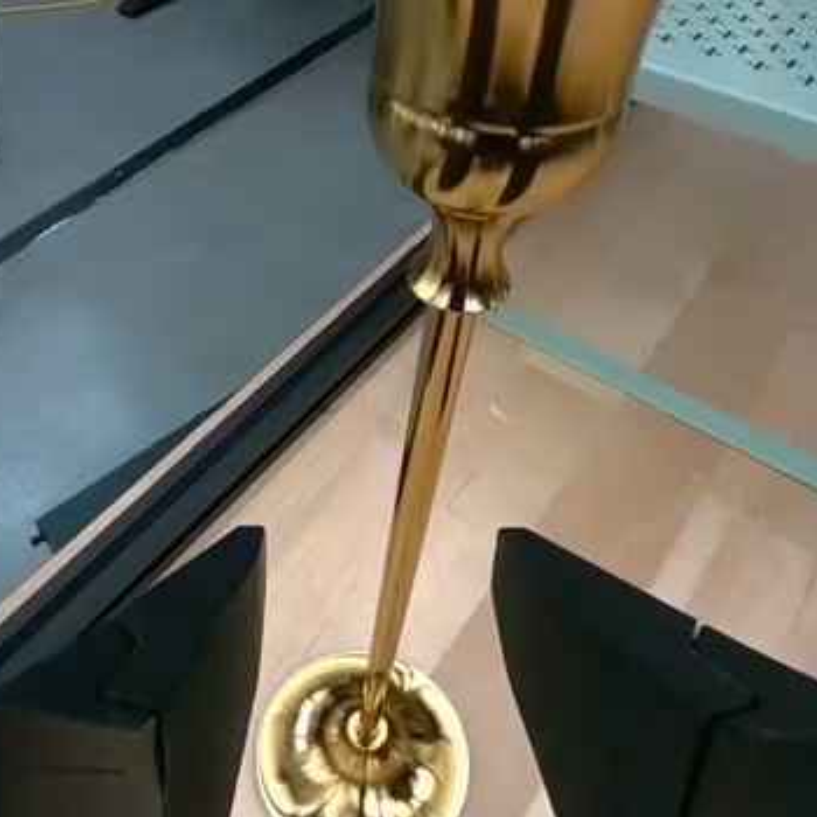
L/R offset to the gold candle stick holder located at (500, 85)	0.6 cm right
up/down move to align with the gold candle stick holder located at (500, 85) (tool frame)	6.1 cm up
